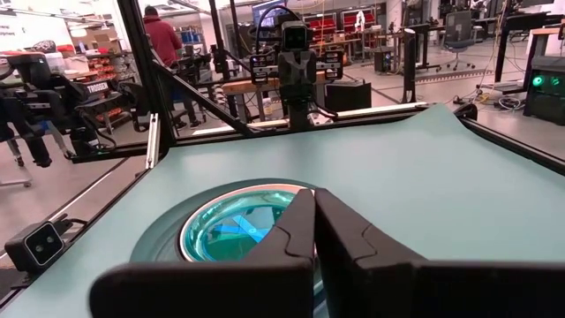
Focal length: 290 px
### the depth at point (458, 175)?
45.0 cm.

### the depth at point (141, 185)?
58.2 cm.

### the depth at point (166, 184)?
57.0 cm.

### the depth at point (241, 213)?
38.4 cm.

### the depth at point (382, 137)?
63.6 cm.

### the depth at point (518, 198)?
37.5 cm.

